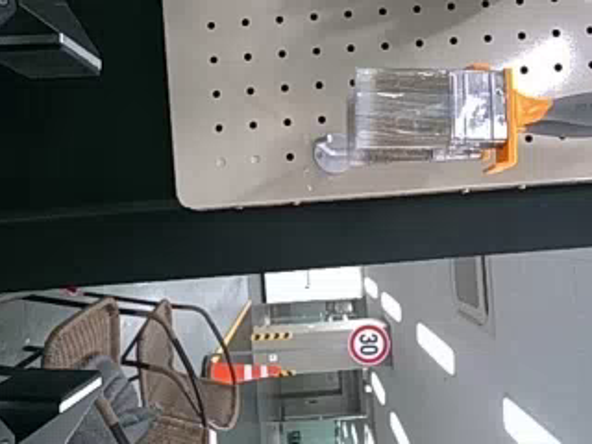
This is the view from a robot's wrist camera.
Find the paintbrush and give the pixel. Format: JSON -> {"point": [424, 115]}
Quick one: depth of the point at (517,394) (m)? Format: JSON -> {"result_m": 2.83}
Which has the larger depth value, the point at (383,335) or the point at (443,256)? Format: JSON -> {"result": "point at (383,335)"}
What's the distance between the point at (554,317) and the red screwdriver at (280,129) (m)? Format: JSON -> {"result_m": null}
